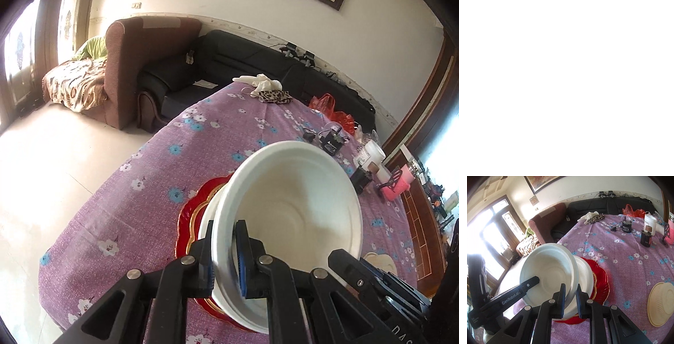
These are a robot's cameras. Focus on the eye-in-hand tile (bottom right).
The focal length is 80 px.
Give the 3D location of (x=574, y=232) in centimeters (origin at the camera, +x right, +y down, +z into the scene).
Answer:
(3.7, -20.8, 47.4)

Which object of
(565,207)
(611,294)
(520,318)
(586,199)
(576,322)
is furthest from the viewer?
(565,207)

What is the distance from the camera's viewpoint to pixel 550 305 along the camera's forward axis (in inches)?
2.73

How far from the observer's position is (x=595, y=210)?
3.668ft

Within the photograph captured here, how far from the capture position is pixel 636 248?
23.9 cm

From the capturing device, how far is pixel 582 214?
1289mm

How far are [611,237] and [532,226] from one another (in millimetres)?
1240

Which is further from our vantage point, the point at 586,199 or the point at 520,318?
the point at 586,199

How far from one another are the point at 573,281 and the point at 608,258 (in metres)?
0.227

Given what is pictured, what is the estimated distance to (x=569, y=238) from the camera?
1.434 feet

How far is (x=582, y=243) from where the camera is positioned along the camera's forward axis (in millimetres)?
375

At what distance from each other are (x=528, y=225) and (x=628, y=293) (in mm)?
3436

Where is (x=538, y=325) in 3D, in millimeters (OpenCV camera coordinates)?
(-24, 46, 44)

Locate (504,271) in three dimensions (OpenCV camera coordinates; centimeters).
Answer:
(-234.4, 23.4, 214.8)

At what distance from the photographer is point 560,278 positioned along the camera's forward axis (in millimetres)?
166

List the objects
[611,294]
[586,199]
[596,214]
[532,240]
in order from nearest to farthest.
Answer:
[611,294] → [596,214] → [586,199] → [532,240]

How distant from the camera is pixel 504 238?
2017 millimetres

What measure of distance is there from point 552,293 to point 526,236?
277.5 centimetres

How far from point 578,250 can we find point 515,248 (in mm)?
3009

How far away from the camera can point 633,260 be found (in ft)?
0.728

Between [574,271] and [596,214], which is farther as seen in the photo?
[596,214]

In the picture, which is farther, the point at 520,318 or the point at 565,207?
the point at 565,207

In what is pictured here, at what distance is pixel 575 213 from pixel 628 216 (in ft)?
3.974
